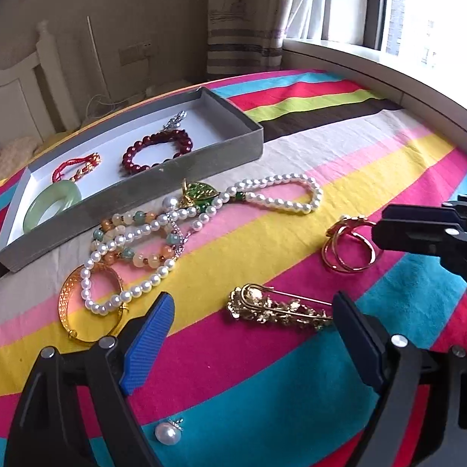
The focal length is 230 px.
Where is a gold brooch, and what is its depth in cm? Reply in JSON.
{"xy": [277, 308], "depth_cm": 12.6}
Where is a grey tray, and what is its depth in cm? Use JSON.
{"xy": [194, 163], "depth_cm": 18.0}
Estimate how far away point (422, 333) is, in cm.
11.3
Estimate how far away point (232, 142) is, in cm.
18.2
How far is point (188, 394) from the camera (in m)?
0.100
